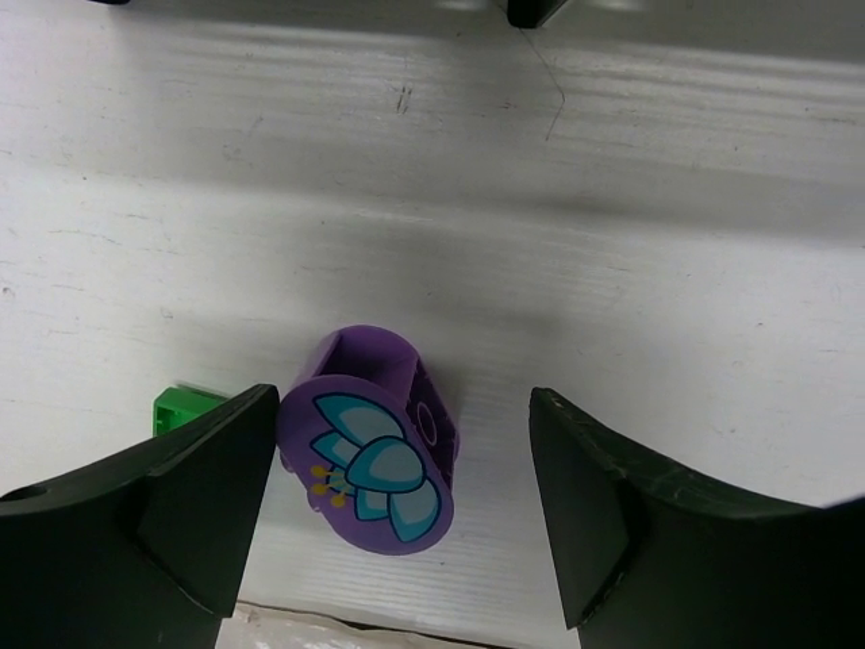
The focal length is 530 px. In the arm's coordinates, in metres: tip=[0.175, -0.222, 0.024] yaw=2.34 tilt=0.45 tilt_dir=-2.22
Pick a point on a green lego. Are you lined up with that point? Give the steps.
Green lego: at (179, 406)
Spot straight below the gripper: (403, 389)
Offset right in the picture ≈ -0.073 m
Offset up in the picture ≈ -0.015 m
Picture right, in the arm's axes = (cos(yaw), sin(yaw)) = (cos(2.34), sin(2.34)) = (-0.696, 0.718)
Picture up, in the arm's axes = (-sin(yaw), cos(yaw)) = (-0.718, -0.696)
Move = offset right · picture right + offset up · picture up = -0.073 · (-0.696, 0.718) + (-0.015) · (-0.718, -0.696) = (0.062, -0.042) m
Goal = tip + move = (0.175, -0.222) + (0.062, -0.042) = (0.237, -0.264) m
Length of the move = √(0.062² + (-0.042)²) = 0.075 m
Lined up (within 0.02 m)? 0.075 ≥ 0.02, so no
